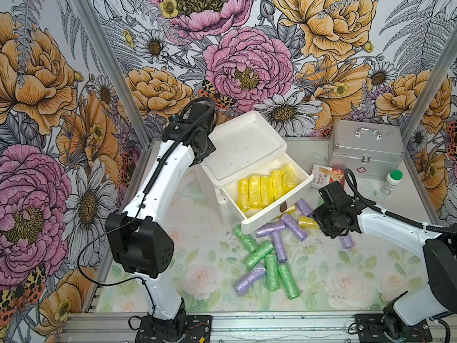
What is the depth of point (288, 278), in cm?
82.5
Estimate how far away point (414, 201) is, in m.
1.043
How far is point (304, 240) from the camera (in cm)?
92.4
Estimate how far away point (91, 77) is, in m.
0.883
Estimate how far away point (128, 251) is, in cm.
49.7
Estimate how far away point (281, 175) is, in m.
0.864
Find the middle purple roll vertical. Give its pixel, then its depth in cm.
(276, 238), 90.7 cm
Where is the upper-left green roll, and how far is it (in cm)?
(249, 241), 89.5 cm
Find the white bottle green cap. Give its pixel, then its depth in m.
(394, 178), 0.984 m
